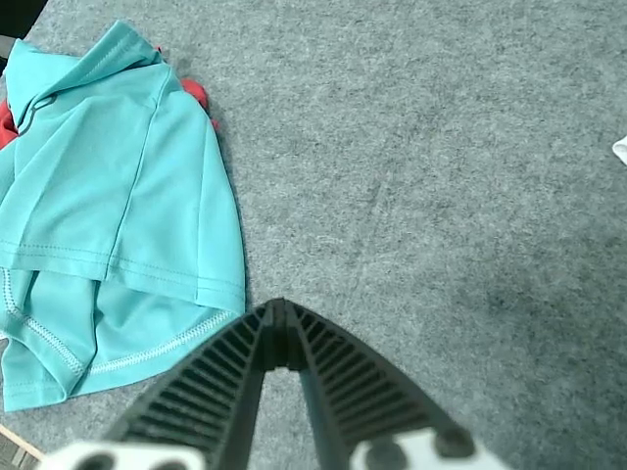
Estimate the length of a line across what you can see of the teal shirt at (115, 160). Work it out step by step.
Actual size ~ 23.6 cm
Edge pixels: (110, 29), (126, 384)
Apparent size = sqrt((126 - 110)**2 + (384 - 29)**2) = 355 px
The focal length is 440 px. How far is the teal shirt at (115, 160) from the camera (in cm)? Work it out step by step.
Depth = focal length * actual size / apparent size = 440 * 23.6 / 355 = 29.3 cm
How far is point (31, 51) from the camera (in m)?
0.332
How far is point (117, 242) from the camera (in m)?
0.293
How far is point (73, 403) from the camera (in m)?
0.295
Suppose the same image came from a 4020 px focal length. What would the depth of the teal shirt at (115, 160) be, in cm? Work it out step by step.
Depth = focal length * actual size / apparent size = 4020 * 23.6 / 355 = 267.2 cm
